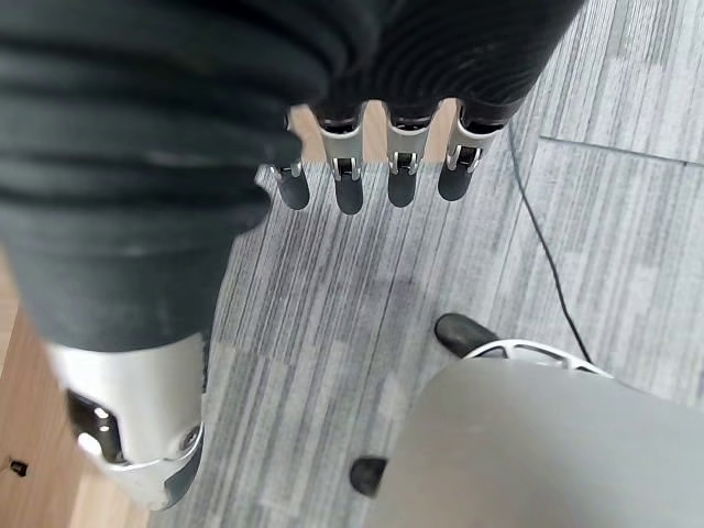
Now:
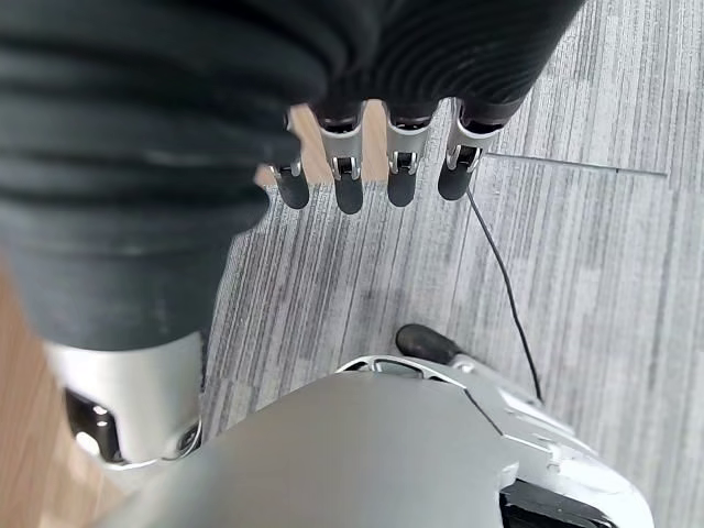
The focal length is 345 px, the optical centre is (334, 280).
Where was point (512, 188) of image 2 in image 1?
[570, 176]
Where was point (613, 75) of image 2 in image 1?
[688, 60]
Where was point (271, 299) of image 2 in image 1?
[311, 280]
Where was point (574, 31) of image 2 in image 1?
[649, 11]
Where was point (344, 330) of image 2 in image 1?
[382, 315]
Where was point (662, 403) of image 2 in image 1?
out of view
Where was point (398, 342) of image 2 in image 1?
[437, 331]
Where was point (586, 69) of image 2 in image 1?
[660, 53]
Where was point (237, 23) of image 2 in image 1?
on the gripper
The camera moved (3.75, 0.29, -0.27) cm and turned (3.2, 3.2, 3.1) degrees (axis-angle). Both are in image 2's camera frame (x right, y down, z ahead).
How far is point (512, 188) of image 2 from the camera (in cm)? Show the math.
Match in image 1: (570, 176)
Lens distortion: small
With the camera's turn undone = (570, 176) rotated by (-3.2, -3.2, -3.1) degrees = (534, 188)
Disparity in x = 534 − 512 = 22 px
Pixels from centre = 534 − 334 = 200 px
Depth = (focal length × move right − pixels from centre × move ahead) / disparity = (345 × 3.75 − 200 × (-0.27)) / 22 = (1293.75 − (-54)) / 22 = 1347.75 / 22 = 61.3 cm
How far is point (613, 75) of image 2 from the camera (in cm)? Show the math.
Match in image 1: (688, 60)
Lens distortion: too large to triangulate
Depth ≈ 59.6 cm
